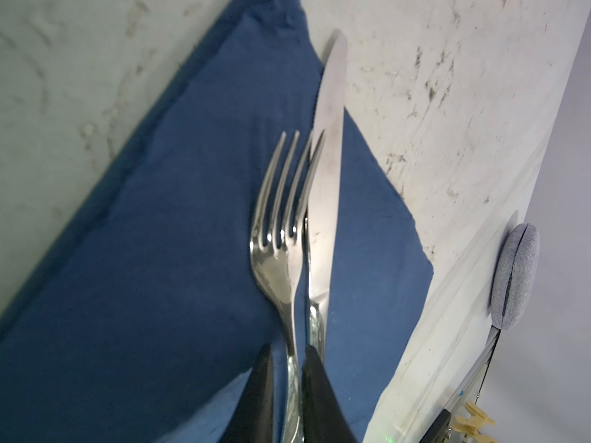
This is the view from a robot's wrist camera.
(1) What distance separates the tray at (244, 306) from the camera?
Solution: tray not found
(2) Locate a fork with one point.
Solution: (276, 237)
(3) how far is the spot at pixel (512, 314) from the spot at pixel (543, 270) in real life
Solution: around 142 millimeters
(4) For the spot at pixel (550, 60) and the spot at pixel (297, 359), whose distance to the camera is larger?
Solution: the spot at pixel (550, 60)
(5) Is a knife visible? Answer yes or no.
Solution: yes
